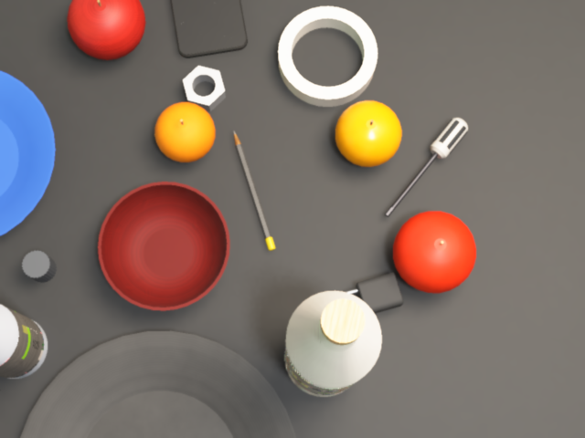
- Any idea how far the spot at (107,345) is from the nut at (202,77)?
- Approx. 289 millimetres.
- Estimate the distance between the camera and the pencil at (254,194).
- Approx. 982 millimetres.
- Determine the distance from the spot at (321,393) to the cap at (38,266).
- Approx. 299 millimetres.
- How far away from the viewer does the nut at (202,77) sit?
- Approx. 1003 millimetres.
